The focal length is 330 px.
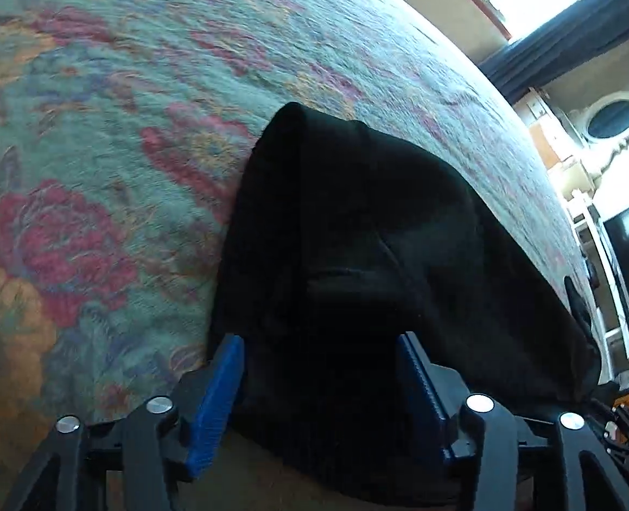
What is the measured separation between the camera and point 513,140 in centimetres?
89.0

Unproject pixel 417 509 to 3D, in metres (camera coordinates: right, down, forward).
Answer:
(0.061, 0.151, 0.149)

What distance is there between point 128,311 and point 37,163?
0.272 ft

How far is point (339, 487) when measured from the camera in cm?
13.0

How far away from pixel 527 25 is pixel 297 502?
3.830 metres

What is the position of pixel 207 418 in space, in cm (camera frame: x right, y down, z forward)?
(-2.6, 4.0, 7.2)

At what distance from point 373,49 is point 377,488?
20.58 inches

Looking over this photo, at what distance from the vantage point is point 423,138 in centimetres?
36.3

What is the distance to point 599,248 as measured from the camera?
1.653 m

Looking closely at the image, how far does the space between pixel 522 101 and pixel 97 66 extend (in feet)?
11.953

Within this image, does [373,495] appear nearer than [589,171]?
Yes

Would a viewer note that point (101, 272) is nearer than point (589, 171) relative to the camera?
Yes

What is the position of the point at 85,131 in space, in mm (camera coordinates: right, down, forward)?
(-114, -62, 129)

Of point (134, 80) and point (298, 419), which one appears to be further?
point (134, 80)

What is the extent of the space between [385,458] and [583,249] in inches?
98.84

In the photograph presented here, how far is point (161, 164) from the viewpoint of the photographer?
0.151m

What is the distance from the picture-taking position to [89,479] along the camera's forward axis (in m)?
0.048

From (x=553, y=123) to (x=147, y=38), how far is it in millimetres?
3134

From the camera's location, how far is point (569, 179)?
2.014m

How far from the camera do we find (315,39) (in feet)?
1.068

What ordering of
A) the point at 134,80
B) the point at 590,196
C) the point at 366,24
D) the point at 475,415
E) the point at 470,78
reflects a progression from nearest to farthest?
1. the point at 475,415
2. the point at 134,80
3. the point at 366,24
4. the point at 470,78
5. the point at 590,196

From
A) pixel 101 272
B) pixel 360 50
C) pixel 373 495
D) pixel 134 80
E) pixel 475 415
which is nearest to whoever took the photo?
pixel 475 415

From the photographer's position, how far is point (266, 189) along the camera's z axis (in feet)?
0.581
